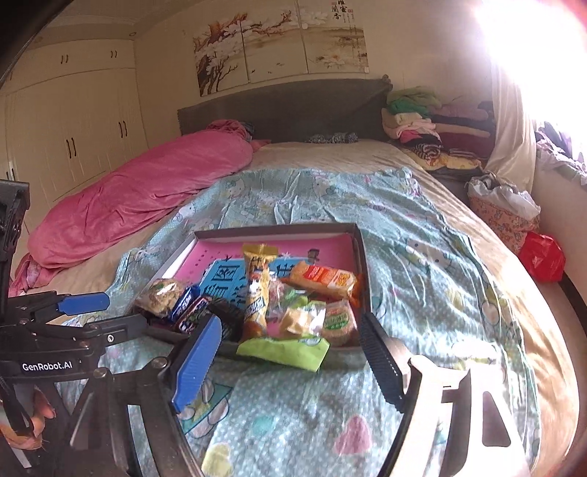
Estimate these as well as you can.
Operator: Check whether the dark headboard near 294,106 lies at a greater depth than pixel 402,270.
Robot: yes
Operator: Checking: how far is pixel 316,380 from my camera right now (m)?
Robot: around 0.189 meters
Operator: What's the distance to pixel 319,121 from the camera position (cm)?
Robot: around 169.8 centimeters
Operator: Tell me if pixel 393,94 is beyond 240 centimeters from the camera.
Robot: no
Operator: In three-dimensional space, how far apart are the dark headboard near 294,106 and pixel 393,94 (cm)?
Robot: around 88.5 centimeters
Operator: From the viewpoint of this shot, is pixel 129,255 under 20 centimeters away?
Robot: no
